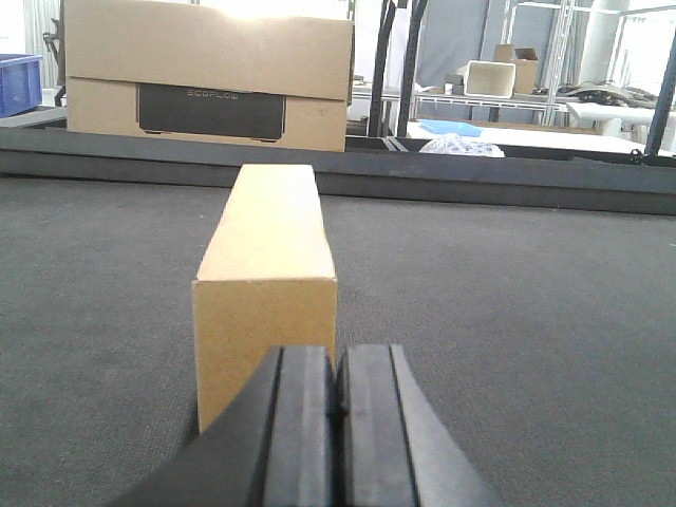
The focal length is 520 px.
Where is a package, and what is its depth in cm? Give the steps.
Position in the image: (158, 69)
Edges: (66, 62), (348, 84)
Size in pixels = √((348 - 66)² + (84 - 62)²) = 283 px
Real size ≈ 47.4 cm
Depth = focal length × real size / size in pixels = 520 × 47.4 / 283 = 87.1 cm
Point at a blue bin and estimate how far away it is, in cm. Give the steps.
Position in the image: (19, 69)
Edges: (21, 55), (21, 111)
Size in pixels = 111 - 55 = 56 px
Real size ≈ 17.0 cm
Depth = focal length × real size / size in pixels = 520 × 17.0 / 56 = 157.9 cm
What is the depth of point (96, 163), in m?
0.89
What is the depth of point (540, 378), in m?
0.43
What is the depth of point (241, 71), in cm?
88.1
